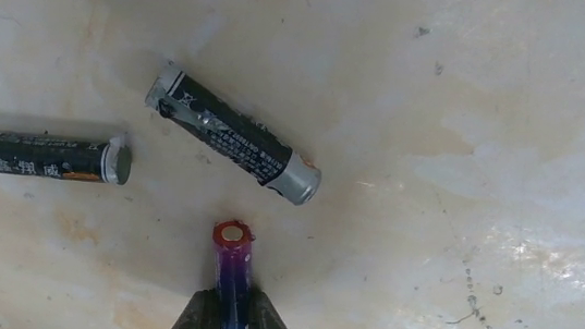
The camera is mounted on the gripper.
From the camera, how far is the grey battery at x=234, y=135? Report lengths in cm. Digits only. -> 10.1
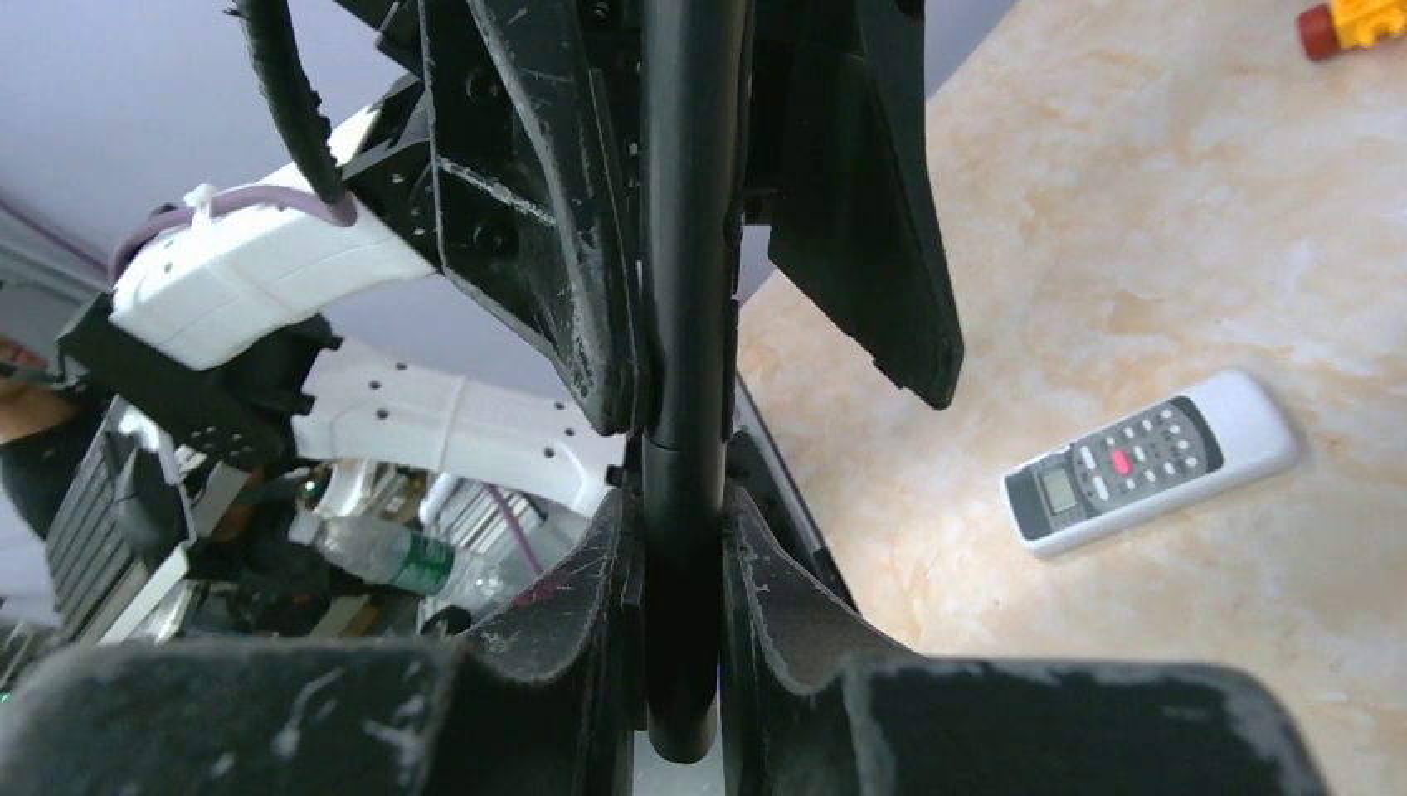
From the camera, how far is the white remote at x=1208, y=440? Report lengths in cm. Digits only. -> 34.2
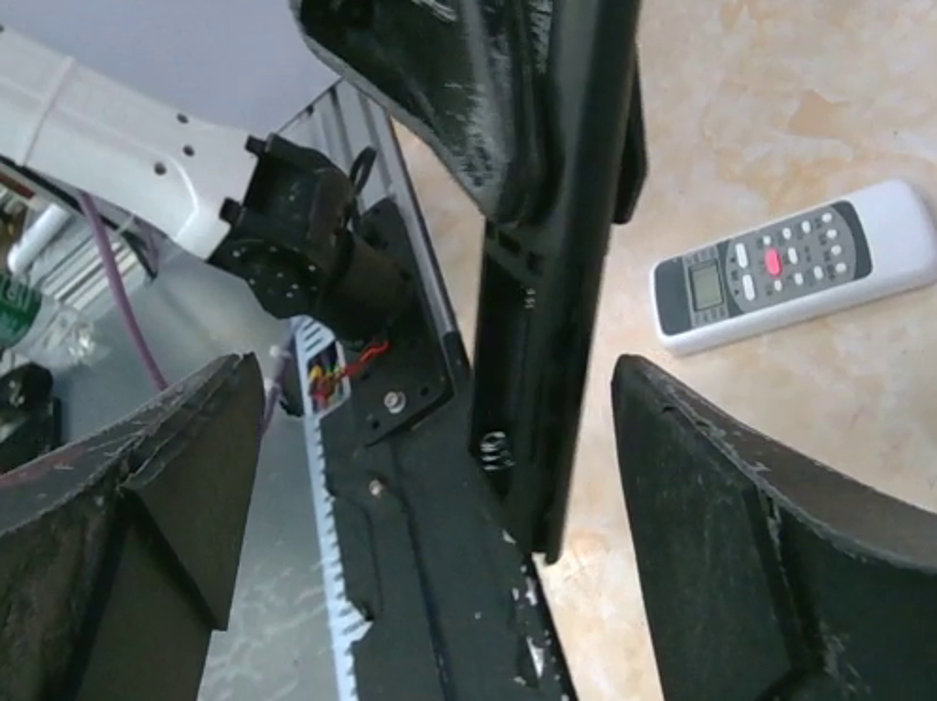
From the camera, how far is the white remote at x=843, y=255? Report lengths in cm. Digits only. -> 37.3
